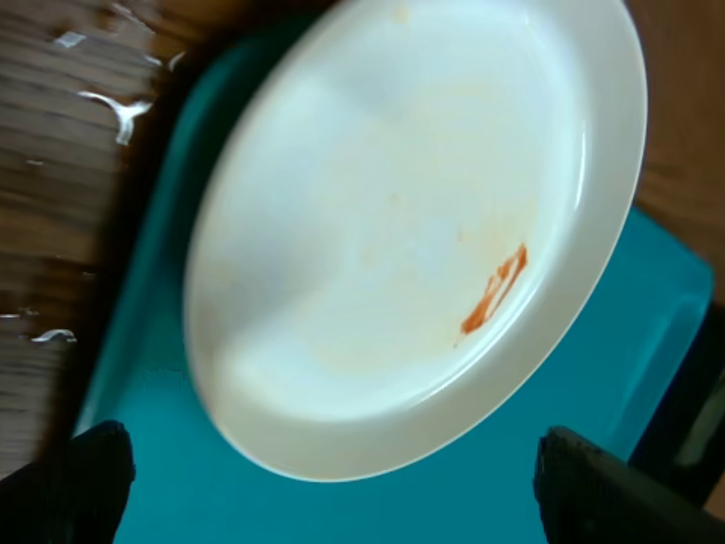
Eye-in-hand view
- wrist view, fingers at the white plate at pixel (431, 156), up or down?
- Go up to aim at the white plate at pixel (431, 156).
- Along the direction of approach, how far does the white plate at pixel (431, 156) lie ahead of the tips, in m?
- 0.095m ahead.
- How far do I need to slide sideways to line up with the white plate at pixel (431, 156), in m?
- Close to 0.033m to the right.
